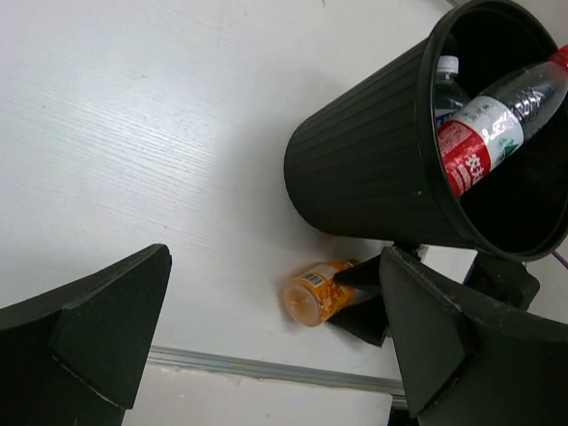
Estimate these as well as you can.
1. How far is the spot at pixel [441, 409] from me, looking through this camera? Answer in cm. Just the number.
9.1
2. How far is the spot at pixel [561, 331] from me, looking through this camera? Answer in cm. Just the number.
6.6
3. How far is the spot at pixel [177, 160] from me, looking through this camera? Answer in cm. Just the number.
45.4
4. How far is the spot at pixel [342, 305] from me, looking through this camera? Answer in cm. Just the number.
48.3
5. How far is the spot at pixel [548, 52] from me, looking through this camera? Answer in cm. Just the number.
36.0
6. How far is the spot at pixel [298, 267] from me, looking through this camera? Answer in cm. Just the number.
52.5
